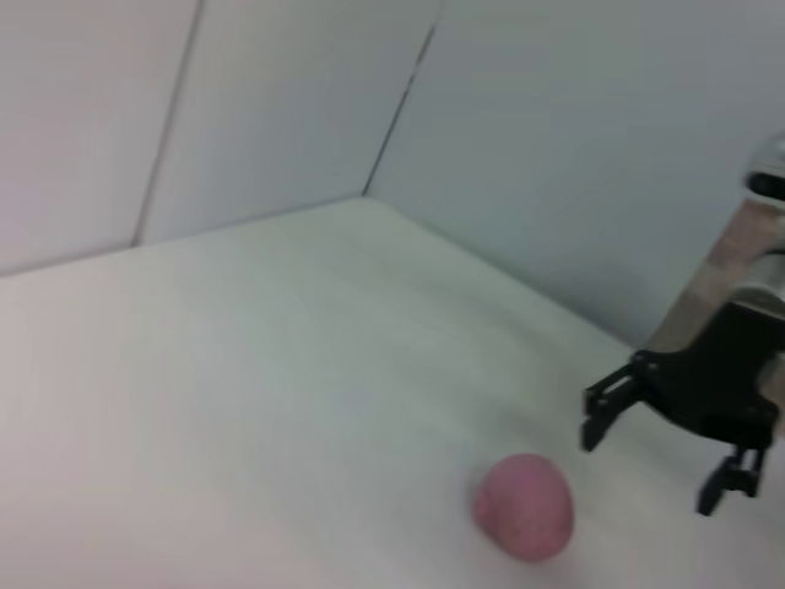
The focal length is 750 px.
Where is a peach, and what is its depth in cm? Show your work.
Location: (526, 506)
Edge pixels: (493, 542), (561, 474)
Size in pixels = √((561 - 493)² + (542 - 474)²) = 96 px
True size ≈ 6.1 cm
Distance = focal length · true size / size in pixels = 750 · 6.1 / 96 = 47.7 cm
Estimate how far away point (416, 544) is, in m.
0.456
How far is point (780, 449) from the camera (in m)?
0.788
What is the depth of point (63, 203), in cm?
52.6
